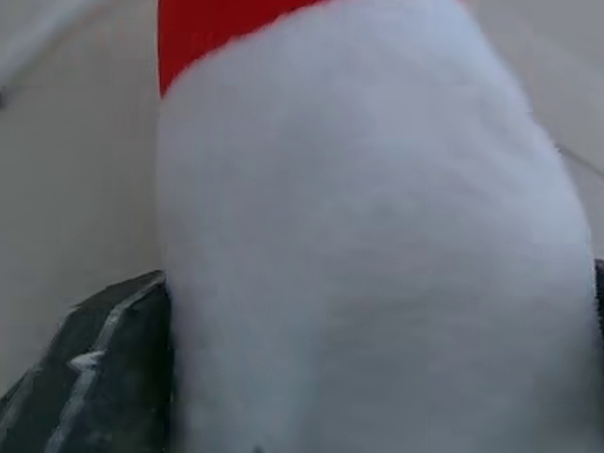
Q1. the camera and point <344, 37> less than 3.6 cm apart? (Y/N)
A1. N

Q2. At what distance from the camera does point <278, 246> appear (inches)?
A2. 3.2 in

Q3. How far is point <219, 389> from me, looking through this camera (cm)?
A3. 8.1 cm

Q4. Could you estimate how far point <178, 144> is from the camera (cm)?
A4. 9.0 cm

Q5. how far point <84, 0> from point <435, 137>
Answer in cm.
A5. 8.6 cm

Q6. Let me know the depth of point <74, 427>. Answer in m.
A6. 0.063 m

